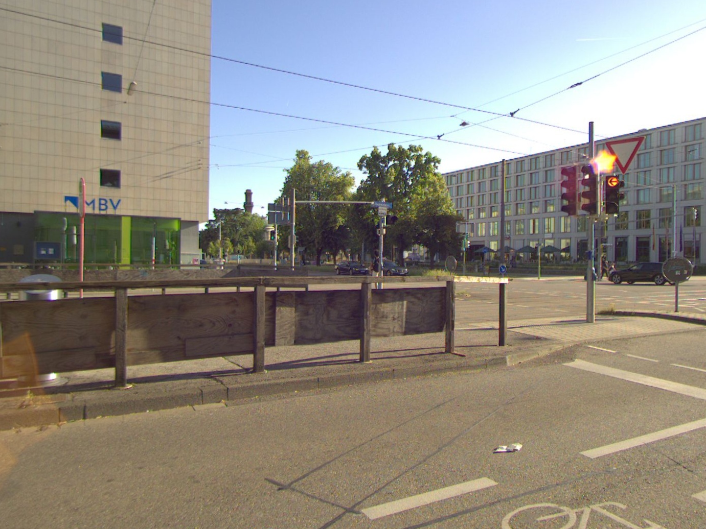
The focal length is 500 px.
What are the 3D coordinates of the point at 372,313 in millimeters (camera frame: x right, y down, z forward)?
(264, 628, 6660)

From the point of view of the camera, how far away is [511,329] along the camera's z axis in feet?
31.8

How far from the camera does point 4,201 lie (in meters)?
33.0

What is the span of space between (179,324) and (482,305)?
448 inches

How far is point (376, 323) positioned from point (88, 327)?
335cm

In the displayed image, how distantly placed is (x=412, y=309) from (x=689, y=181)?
88.1 metres

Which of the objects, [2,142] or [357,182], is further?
[357,182]

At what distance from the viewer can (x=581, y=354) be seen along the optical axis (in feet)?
25.2

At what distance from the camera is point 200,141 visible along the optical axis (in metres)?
39.0

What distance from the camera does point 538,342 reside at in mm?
8089

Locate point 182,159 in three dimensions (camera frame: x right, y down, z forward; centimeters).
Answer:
(-1294, -770, 3833)

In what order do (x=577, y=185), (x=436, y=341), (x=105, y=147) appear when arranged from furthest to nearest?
(x=105, y=147), (x=577, y=185), (x=436, y=341)

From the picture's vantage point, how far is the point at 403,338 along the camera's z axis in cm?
831

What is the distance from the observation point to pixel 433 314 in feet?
23.4

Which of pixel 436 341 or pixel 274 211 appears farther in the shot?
pixel 274 211

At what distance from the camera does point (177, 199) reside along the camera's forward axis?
38238mm

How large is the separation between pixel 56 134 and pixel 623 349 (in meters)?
37.2

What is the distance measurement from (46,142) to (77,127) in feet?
6.95

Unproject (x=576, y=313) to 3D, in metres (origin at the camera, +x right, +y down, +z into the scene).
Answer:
(5.63, 1.17, 12.58)

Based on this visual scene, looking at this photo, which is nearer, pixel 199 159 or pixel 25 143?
pixel 25 143

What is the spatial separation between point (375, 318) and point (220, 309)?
6.76ft

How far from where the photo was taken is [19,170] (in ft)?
110

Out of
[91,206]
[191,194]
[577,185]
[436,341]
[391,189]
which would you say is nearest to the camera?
[436,341]
